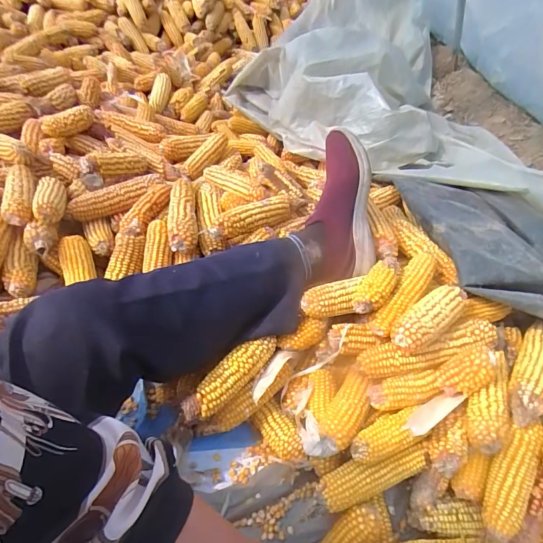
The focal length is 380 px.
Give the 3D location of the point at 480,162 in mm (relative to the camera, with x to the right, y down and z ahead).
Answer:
(500, -257, 917)

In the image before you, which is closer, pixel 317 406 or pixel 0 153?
pixel 317 406

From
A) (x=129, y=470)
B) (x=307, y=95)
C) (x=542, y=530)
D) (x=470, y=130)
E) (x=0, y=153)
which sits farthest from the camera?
(x=470, y=130)

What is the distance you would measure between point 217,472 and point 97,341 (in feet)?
0.921

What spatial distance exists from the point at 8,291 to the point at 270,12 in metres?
1.443

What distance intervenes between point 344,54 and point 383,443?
0.949 meters

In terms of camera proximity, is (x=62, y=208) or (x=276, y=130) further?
(x=276, y=130)

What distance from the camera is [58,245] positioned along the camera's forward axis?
0.621 metres

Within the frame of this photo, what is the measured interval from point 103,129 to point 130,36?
0.603 metres

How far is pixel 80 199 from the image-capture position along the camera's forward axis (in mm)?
675

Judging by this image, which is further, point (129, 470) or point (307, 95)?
point (307, 95)

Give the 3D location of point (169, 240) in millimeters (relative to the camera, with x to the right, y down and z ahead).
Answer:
(-161, -47, 609)

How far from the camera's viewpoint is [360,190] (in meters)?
0.607

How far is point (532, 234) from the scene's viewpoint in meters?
0.733

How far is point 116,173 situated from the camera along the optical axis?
74.4 cm

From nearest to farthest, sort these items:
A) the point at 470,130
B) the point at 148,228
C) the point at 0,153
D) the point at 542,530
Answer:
1. the point at 542,530
2. the point at 148,228
3. the point at 0,153
4. the point at 470,130

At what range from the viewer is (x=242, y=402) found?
0.516 metres

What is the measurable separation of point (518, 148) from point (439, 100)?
0.383 meters

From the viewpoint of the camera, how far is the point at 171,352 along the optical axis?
1.448 feet

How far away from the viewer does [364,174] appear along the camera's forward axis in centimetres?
60.6

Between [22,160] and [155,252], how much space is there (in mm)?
322

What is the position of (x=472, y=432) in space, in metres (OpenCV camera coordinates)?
(0.255, 0.204, 0.459)

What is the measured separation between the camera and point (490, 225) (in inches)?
24.96
